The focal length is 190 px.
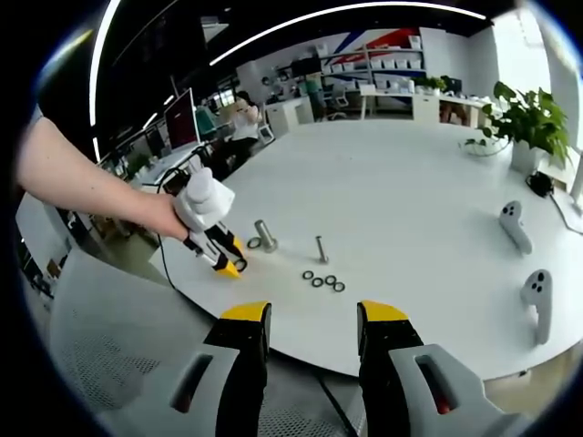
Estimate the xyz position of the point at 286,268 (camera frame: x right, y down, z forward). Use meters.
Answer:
(-0.034, 0.086, 0.337)

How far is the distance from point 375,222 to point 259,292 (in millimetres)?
258

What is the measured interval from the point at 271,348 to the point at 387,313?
211mm

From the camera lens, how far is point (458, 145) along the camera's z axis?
0.57m

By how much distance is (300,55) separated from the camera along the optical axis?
387.5cm

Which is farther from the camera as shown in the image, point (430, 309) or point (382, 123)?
point (382, 123)

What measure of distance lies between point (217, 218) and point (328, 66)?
5840mm

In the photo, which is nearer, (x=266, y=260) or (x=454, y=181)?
(x=266, y=260)

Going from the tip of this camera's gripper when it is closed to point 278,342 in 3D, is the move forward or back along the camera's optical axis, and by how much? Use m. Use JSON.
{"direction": "forward", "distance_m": 0.105}

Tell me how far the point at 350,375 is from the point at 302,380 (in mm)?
61

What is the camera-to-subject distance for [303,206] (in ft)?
1.54

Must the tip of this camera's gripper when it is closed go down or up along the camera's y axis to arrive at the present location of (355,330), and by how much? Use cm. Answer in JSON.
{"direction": "down", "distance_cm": 9.3}

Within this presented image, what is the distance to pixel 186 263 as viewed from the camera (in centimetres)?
40.9

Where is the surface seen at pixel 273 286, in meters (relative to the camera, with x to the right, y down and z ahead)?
(-0.054, 0.113, 0.312)

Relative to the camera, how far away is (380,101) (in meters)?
3.88

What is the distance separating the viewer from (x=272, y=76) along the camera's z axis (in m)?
4.24

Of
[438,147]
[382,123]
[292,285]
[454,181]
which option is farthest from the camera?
[382,123]

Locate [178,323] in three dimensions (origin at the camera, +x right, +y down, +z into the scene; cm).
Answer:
(-25.0, 20.4, 27.8)

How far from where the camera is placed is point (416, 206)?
1.231 ft

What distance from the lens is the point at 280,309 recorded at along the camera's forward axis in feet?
0.90

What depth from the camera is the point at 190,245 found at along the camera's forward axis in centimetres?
25.9

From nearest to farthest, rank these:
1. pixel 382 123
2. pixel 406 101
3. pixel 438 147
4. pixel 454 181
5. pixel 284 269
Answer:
pixel 284 269
pixel 454 181
pixel 438 147
pixel 382 123
pixel 406 101

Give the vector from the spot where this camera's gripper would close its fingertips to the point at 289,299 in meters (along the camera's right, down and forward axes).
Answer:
(-0.037, 0.071, 0.159)

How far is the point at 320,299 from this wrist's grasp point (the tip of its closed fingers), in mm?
162

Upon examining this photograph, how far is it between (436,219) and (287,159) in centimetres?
58.1

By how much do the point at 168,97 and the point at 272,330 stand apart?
583.1 centimetres

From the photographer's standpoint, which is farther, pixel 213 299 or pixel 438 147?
pixel 438 147
